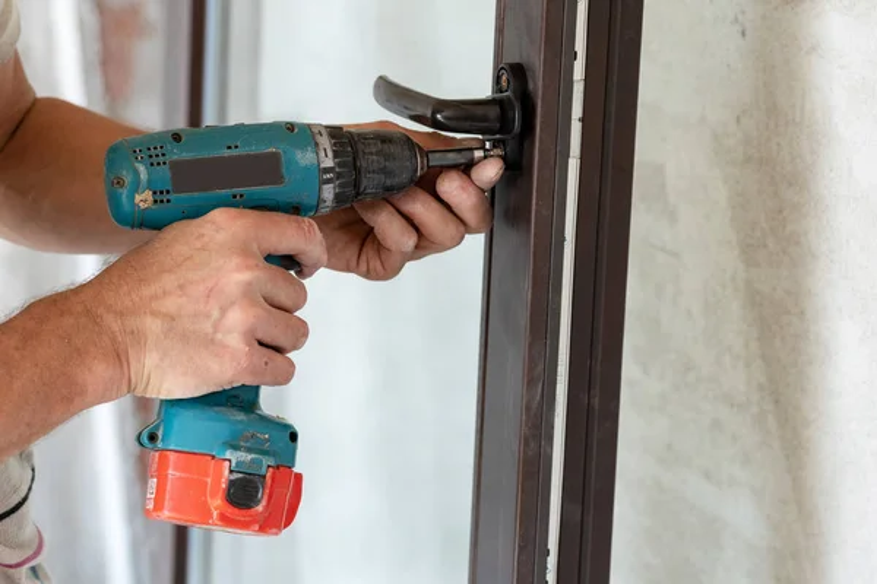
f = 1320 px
Can you tell how far the orange battery pack is from the camera? Use a full sentence.
The scene depth at the orange battery pack is 855 millimeters.
How far away from the viewer does the drill bit sit? Use a full sentence.
The drill bit has a depth from the camera of 881 millimeters.
What's the distance to the spot at pixel [572, 105] from the camera position? Use a full sentence.
The spot at pixel [572, 105] has a depth from the camera of 799 millimeters.
How far from the camera would you say the black label on drill is? Use a full sentence.
The range from the camera to the black label on drill is 843 millimeters.
The door lever handle is how far from the camera? Use a full sentence.
The z-distance from the camera to the door lever handle is 839 millimeters.
